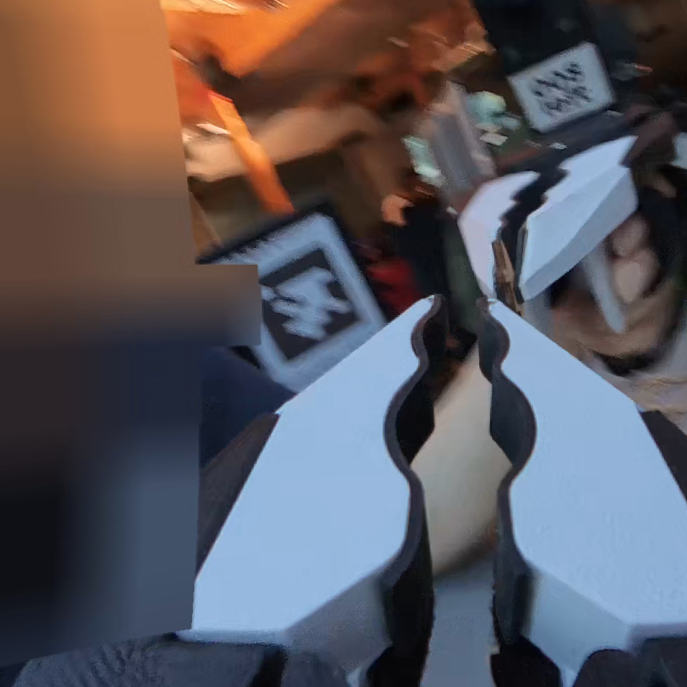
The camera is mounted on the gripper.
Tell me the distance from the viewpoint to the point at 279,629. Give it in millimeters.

about 66 mm

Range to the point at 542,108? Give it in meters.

about 0.266 m

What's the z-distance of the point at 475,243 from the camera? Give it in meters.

about 0.185 m

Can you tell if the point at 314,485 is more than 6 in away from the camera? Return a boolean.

false

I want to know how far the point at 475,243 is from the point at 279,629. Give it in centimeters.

about 14.4 cm

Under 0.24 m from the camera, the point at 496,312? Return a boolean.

true

